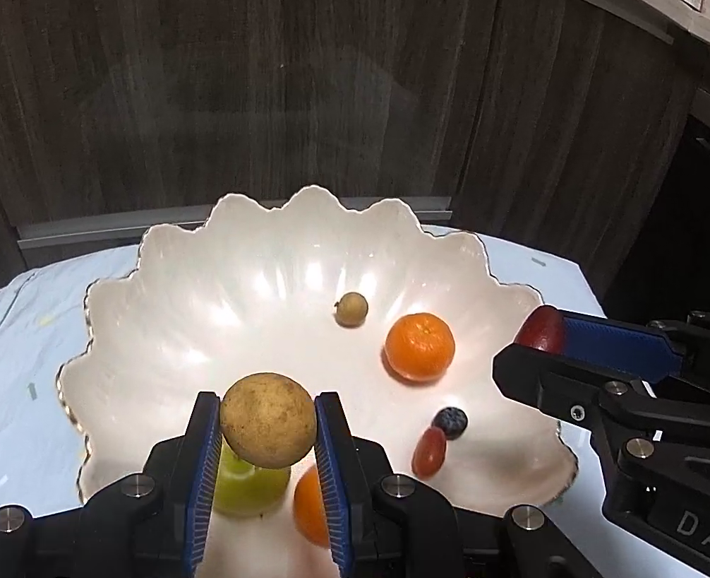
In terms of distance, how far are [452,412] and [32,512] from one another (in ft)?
0.852

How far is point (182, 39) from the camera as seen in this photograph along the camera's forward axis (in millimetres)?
347

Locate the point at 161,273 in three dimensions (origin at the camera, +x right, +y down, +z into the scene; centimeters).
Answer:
(-12.4, -1.1, 26.0)

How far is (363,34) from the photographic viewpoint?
39.6cm

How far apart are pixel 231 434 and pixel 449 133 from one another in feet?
1.592

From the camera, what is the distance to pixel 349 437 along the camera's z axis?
10.0 centimetres

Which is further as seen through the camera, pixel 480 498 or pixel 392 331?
pixel 392 331

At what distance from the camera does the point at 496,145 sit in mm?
533

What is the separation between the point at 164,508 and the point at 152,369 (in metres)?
0.190

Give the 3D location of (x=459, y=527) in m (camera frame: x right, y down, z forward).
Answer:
(0.021, 0.043, 0.070)

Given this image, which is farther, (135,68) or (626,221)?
(626,221)

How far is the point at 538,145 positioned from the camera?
1.794ft

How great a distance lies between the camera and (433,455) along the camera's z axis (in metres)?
0.236

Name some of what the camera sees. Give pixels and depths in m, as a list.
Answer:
- big white bowl (202, 295): 0.281 m
- blue berry (452, 422): 0.254 m
- round brown fruit (269, 419): 0.103 m

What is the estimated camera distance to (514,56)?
1.466ft

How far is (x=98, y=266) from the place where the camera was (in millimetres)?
323

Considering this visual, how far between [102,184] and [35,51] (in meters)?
0.177

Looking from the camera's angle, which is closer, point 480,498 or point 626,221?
point 480,498
